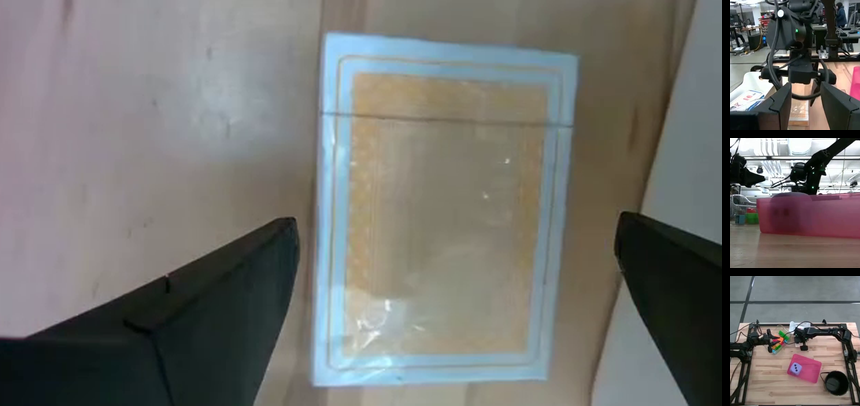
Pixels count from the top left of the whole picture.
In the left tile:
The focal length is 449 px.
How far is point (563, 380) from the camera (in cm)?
15.6
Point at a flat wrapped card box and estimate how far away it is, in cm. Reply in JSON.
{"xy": [450, 207], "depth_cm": 12.0}
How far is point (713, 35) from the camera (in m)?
0.124
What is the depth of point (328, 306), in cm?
11.7
